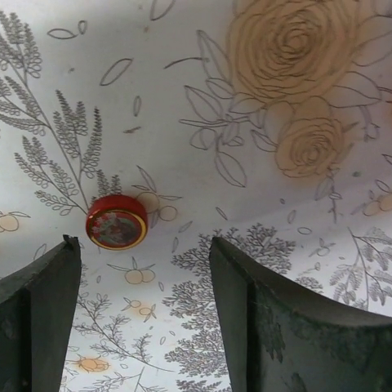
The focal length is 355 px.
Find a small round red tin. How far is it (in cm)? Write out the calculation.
Pixel: (117, 221)
Edges: (86, 222), (148, 222)
Span in pixels = 148 − 86 = 62 px
Real span ≈ 2.5 cm
Depth = focal length × real span / span in pixels = 355 × 2.5 / 62 = 14.3 cm
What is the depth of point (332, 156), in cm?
13.8
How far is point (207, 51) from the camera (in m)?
0.111
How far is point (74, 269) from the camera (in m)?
0.136
